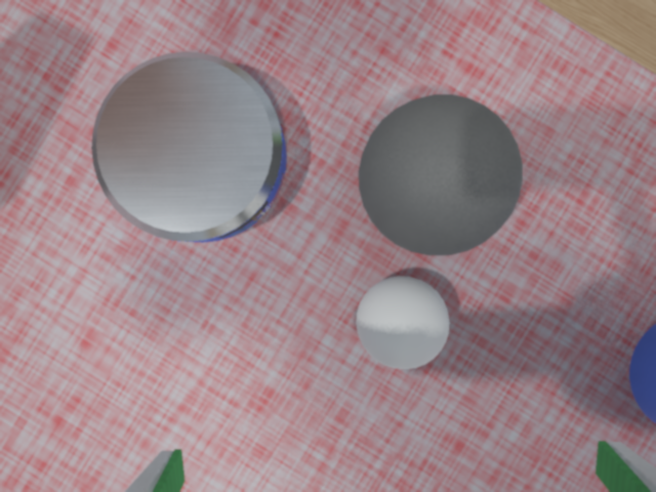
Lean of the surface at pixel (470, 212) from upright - 55 deg
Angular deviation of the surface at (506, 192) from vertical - 48 deg
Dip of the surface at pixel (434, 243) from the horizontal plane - 61 deg
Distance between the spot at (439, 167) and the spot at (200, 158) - 10.3 cm
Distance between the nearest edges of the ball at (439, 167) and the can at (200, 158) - 3.5 cm
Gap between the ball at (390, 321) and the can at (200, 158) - 6.2 cm
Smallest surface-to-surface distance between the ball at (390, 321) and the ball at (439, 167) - 1.3 cm
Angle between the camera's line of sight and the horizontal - 89 deg
